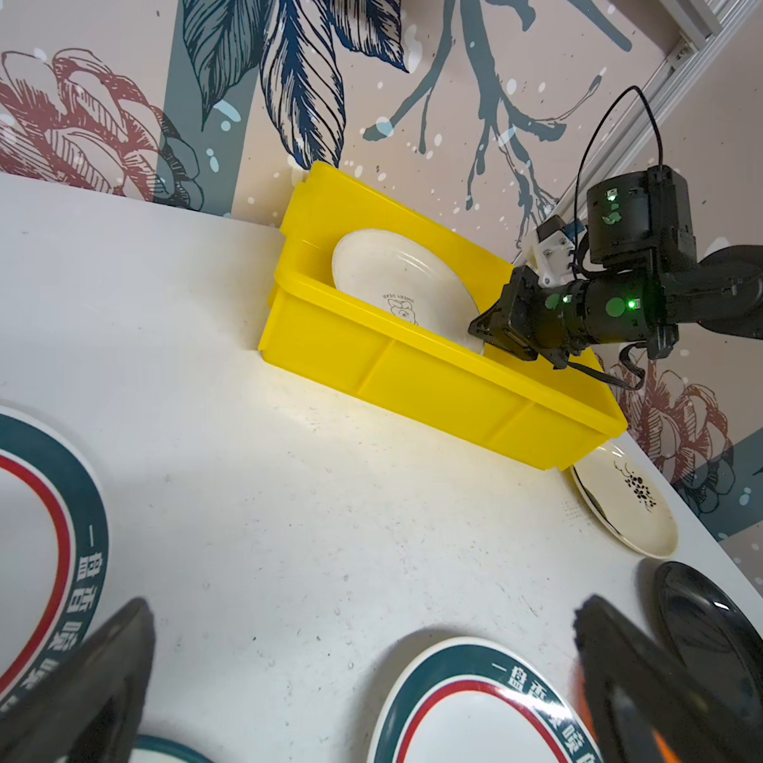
On which side, left or right, of the fingers is the yellow plastic bin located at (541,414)?
=> right
The yellow plastic bin — how far ahead of the fingertips along the approach axis? I need it in centimeters. Just the number.
=> 28.7
From the wrist camera view, is the pale plate located at (474,706) on the gripper's left side?
=> no
Along the approach axis only, how far from the fingertips to the pale plate located at (474,706)? I need it in centimeters. Just the number.
=> 9.5
